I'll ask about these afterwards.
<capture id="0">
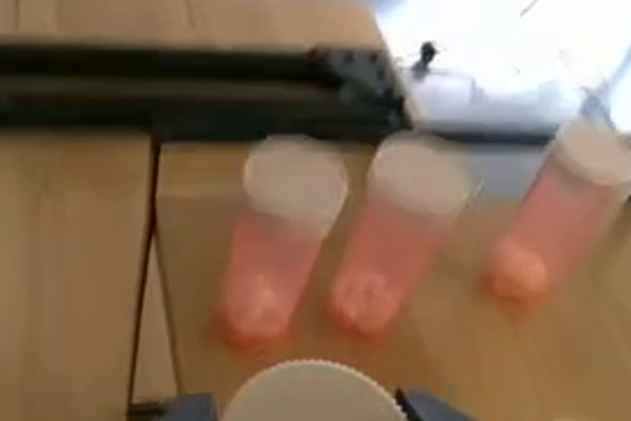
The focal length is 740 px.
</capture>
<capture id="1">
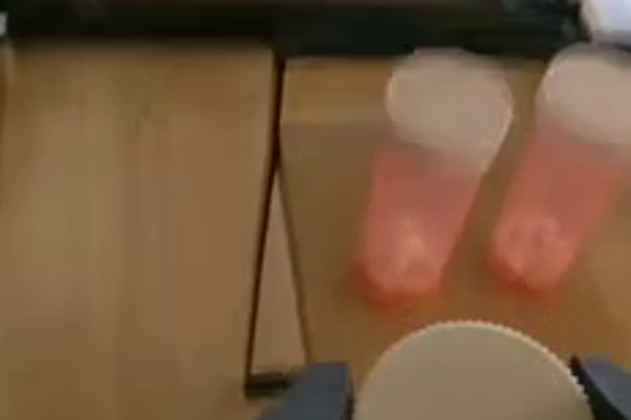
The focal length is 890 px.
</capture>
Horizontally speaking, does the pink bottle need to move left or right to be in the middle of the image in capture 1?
Left
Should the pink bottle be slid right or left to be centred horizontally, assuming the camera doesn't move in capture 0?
Left
